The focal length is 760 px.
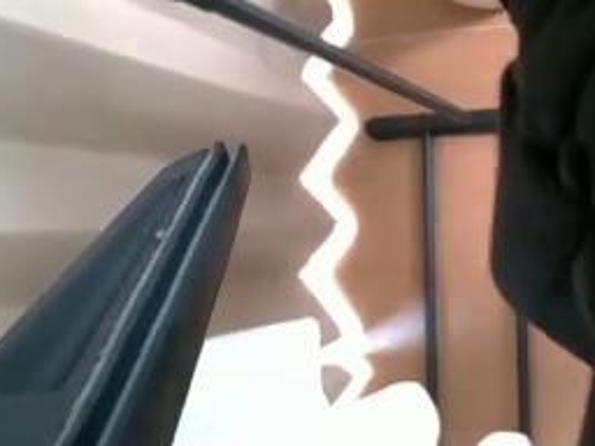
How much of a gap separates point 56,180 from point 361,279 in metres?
0.627

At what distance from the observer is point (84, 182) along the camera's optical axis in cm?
92.1

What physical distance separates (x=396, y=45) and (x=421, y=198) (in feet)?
0.936

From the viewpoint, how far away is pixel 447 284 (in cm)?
127.8

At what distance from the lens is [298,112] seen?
1250 mm

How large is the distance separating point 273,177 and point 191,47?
0.289 meters

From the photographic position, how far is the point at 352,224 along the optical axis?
1.385 metres

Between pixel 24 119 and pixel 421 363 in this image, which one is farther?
pixel 421 363

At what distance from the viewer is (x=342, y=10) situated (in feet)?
4.646

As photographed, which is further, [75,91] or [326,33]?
[326,33]

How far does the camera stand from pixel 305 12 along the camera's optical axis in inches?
52.62

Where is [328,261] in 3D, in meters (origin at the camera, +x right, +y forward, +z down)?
(0.065, 1.386, 0.067)

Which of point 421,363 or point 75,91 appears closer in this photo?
point 75,91

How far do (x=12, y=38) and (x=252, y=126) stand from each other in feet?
1.389

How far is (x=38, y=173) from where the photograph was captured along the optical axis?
87.3cm

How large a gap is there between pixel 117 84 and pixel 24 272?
0.774 ft

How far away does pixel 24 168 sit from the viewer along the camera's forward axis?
2.836ft

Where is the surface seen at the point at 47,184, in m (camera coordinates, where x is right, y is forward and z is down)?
(-0.253, 0.873, -0.042)

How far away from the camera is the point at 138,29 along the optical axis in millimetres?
984

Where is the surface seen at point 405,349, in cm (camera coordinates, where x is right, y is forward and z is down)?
(19.3, 131.7, 22.0)

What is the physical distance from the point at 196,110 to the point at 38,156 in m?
0.231
